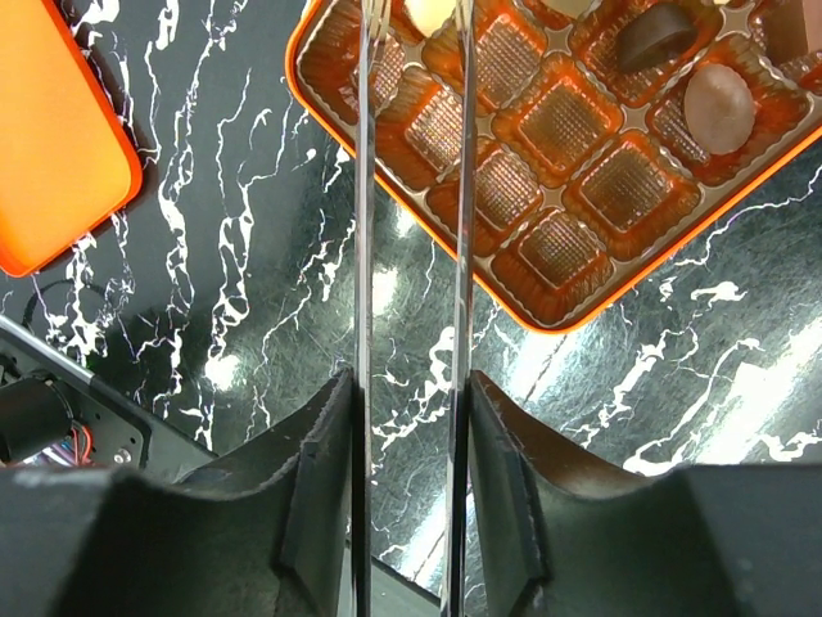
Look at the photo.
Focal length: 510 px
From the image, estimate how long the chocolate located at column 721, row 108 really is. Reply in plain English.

At its longest, the chocolate located at column 721, row 108 measures roughly 36 mm.

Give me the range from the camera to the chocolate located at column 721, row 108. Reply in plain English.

From the viewpoint of this photo, the chocolate located at column 721, row 108 is 206 mm away.

